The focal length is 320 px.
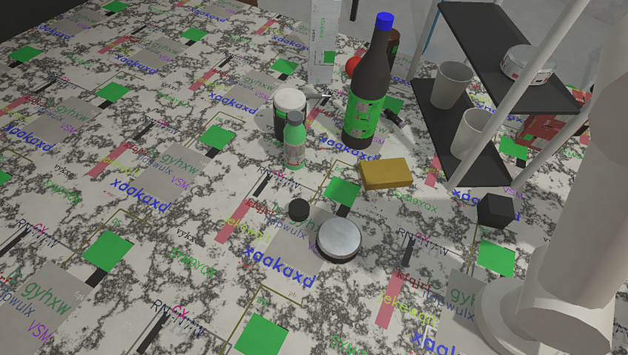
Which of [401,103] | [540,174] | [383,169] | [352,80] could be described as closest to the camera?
[352,80]

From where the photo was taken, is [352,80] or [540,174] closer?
[352,80]

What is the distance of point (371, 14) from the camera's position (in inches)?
102.73

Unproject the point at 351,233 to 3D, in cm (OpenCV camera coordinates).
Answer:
(6.9, 10.3, 59.9)

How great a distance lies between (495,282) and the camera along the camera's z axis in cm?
55.9

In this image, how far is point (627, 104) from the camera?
22.0cm

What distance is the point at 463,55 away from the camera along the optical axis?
232.9 centimetres

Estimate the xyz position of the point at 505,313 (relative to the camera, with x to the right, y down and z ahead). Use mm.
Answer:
(305, 218, 517)

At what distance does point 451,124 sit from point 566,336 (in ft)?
1.765

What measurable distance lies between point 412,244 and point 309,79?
52.3 centimetres

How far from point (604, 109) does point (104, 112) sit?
3.021ft

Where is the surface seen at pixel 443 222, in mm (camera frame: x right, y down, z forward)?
(267, 93, 665)

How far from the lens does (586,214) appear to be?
0.316m

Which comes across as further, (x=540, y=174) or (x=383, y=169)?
(x=540, y=174)

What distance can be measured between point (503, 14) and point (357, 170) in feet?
1.624

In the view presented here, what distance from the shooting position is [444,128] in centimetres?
82.3

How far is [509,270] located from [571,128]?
0.279m

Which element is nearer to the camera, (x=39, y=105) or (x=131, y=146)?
(x=131, y=146)

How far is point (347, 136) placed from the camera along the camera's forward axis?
0.751 metres

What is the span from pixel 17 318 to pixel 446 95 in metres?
0.967

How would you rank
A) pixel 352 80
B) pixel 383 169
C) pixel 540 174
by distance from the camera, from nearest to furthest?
pixel 352 80 → pixel 383 169 → pixel 540 174

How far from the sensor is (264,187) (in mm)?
691

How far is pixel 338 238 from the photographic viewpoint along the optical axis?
592 millimetres
